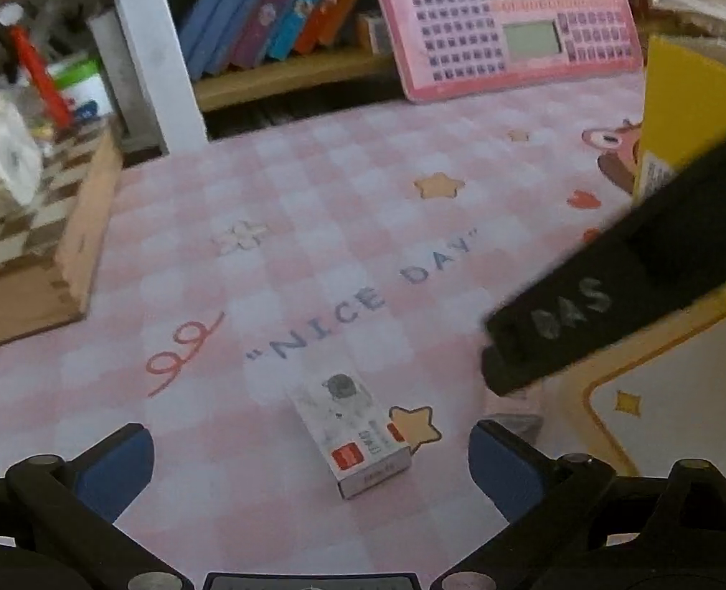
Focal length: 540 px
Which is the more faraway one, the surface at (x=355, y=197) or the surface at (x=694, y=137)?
surface at (x=355, y=197)

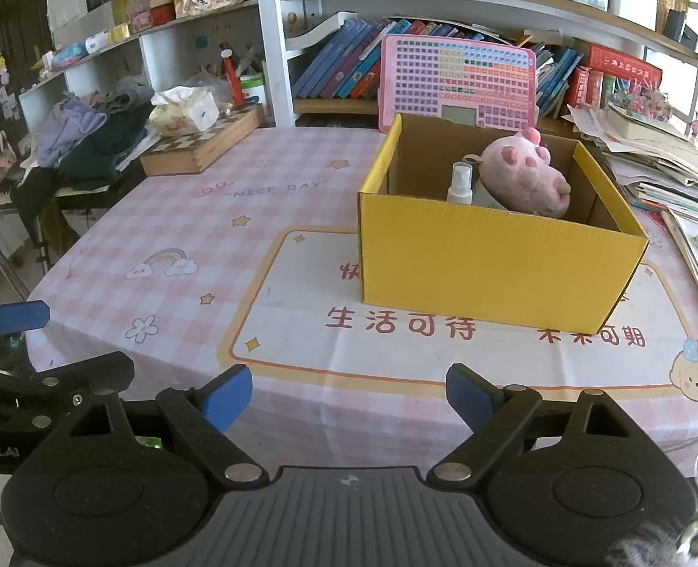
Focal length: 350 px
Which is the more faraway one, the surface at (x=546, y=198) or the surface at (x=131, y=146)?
surface at (x=131, y=146)

